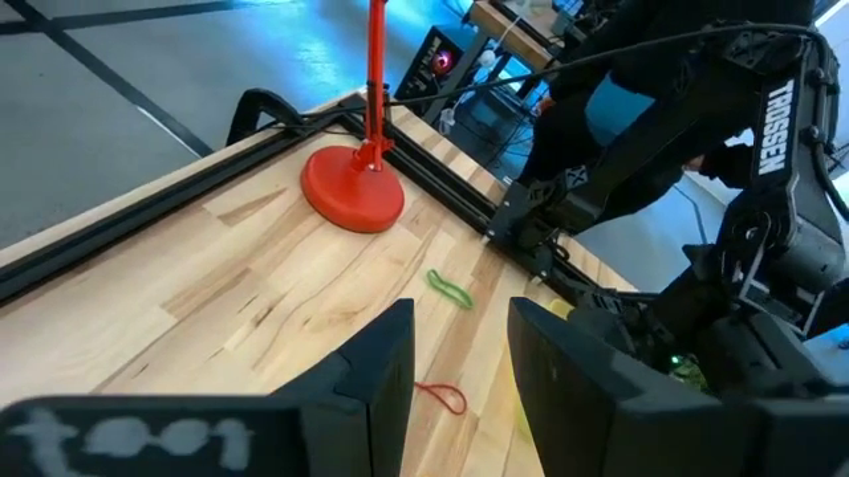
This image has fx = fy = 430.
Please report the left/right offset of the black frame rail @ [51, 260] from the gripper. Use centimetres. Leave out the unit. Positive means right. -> -32.7
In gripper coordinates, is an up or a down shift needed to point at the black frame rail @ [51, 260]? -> down
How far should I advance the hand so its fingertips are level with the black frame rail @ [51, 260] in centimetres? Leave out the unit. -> 23.2
